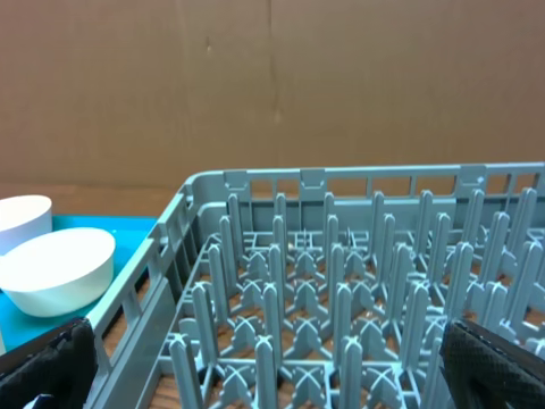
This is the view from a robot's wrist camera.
How far does the camera sit from the spot at (38, 275)? (in cm) A rough figure will do.
=> 38 centimeters
How far does the camera sit from the spot at (340, 160)? (in cm) A rough figure will do.
=> 61 centimeters
How far does the camera sit from the spot at (103, 205)? (in cm) A rough figure will do.
=> 65 centimeters
How far does the camera sit from the spot at (445, 228)? (in cm) A rough figure will do.
=> 37 centimeters
How far does the camera sit from the spot at (126, 123)? (in cm) A rough figure will do.
=> 66 centimeters
